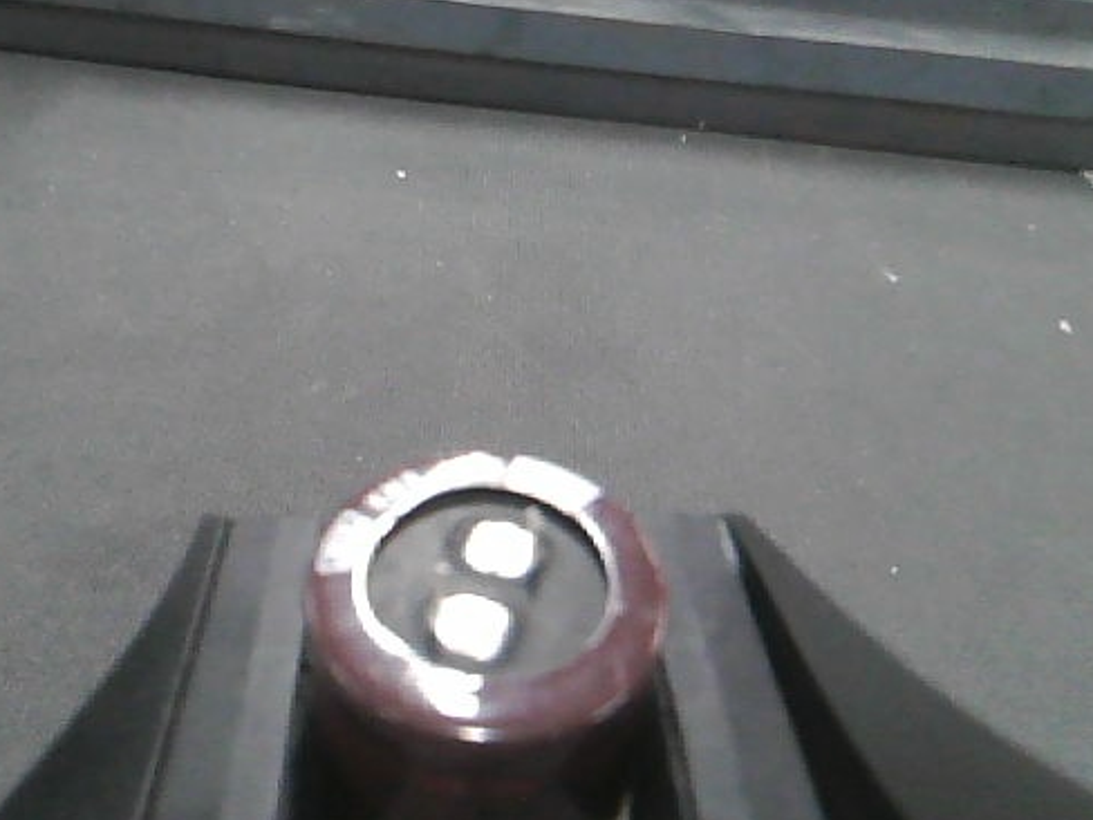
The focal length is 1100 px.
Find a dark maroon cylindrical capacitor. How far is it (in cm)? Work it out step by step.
Location: (484, 599)
Opposite edges: (312, 660), (655, 660)
Apparent span = 655 - 312 = 343 px
Real span ≈ 2.7 cm
Distance = focal length * real span / apparent span = 1100 * 2.7 / 343 = 8.7 cm
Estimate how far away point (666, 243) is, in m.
0.661
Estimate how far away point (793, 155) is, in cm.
77.2
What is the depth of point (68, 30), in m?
0.781
